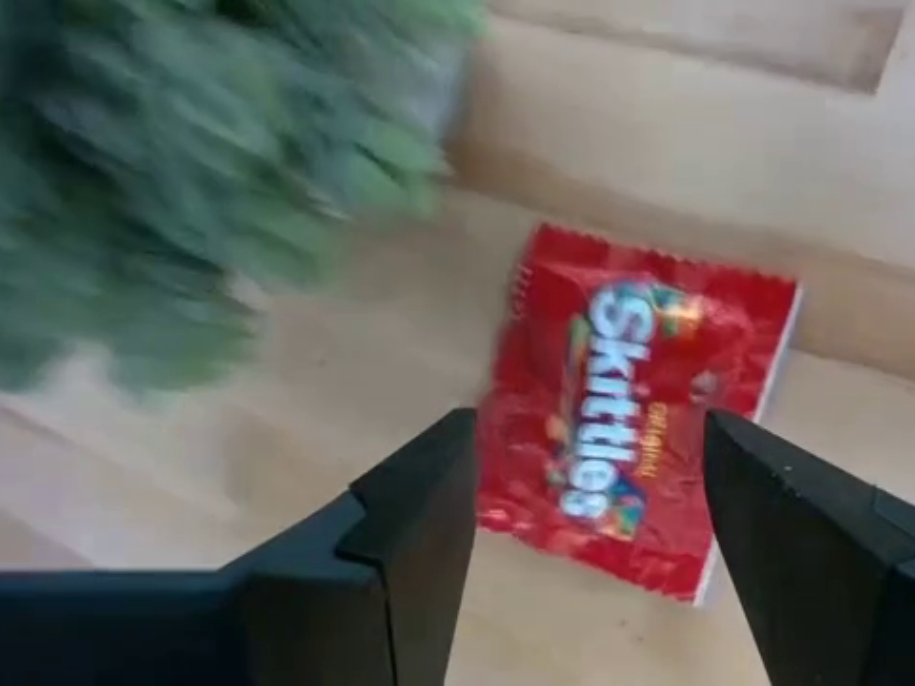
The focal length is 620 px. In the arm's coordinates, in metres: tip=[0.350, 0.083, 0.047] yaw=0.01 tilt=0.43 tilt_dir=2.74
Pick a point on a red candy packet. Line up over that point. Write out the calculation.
Red candy packet: pixel (647, 332)
Spot straight below the gripper: (663, 385)
Error right in the picture ≈ -0.004 m
Error up in the picture ≈ 0.013 m
Picture right, in the arm's axes = (cos(yaw), sin(yaw)) = (cos(0.01), sin(0.01)) = (1.000, 0.010)
Picture up, in the arm's axes = (-sin(yaw), cos(yaw)) = (-0.010, 1.000)
Move = error right × picture right + error up × picture up = -0.004 × (1.000, 0.010) + 0.013 × (-0.010, 1.000) = (-0.004, 0.013) m
Goal = tip + move = (0.350, 0.083) + (-0.004, 0.013) = (0.346, 0.096) m
Length of the move = √((-0.004)² + 0.013²) = 0.014 m
Already lined up (within 0.02 m)? 0.014 < 0.02, so yes
